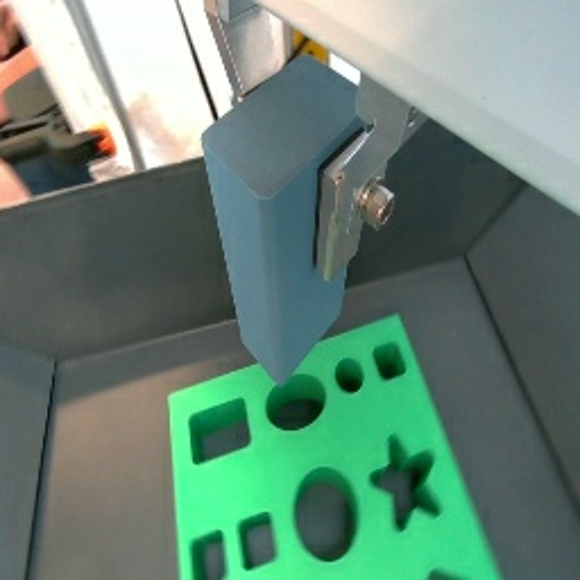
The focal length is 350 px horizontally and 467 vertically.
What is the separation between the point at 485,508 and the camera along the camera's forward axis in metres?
0.321

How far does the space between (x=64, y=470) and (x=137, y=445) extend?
73 mm

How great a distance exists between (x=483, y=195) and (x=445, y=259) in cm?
7.0

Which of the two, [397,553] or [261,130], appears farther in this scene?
[397,553]

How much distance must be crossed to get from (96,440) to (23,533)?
0.079 m

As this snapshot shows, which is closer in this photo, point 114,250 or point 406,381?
point 406,381

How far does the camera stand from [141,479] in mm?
346

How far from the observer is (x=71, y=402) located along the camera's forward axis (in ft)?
1.251

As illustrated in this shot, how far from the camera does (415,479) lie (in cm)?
32.2

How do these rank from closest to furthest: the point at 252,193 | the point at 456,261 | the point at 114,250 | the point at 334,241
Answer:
the point at 252,193 < the point at 334,241 < the point at 114,250 < the point at 456,261

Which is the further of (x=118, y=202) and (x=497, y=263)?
(x=497, y=263)

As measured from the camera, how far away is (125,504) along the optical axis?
33.7cm

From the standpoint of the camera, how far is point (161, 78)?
1.135 feet

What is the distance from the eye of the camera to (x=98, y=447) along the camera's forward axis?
360mm

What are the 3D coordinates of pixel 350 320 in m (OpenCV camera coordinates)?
(0.076, 0.026, 0.405)

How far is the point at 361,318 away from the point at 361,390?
9.8 centimetres

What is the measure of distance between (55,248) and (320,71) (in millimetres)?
308

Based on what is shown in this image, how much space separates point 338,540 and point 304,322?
0.713 ft

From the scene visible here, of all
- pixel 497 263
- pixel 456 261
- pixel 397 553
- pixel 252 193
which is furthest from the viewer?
pixel 456 261

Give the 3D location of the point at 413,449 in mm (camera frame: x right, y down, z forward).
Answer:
(110, 101, 297)

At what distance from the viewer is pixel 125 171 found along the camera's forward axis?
0.350 m

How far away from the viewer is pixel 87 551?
0.322 meters

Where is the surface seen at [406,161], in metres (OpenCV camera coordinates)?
(0.119, -0.093, 0.340)
